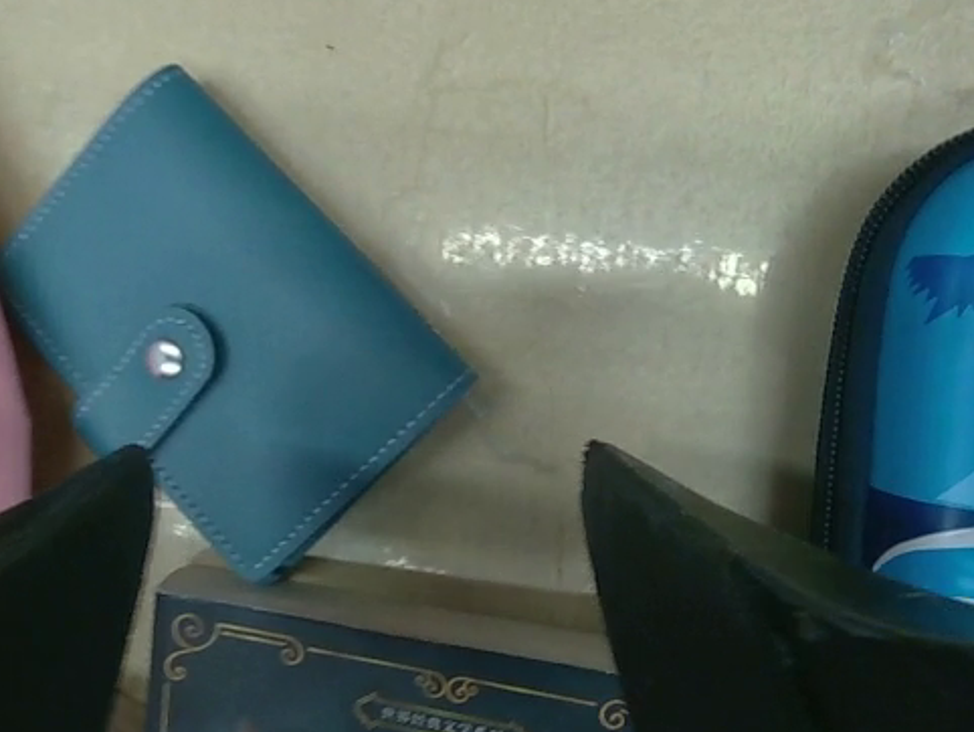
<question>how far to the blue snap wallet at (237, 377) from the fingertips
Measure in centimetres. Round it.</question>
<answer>Approximately 5 centimetres.</answer>
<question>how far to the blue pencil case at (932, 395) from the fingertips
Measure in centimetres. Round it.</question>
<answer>Approximately 10 centimetres.</answer>
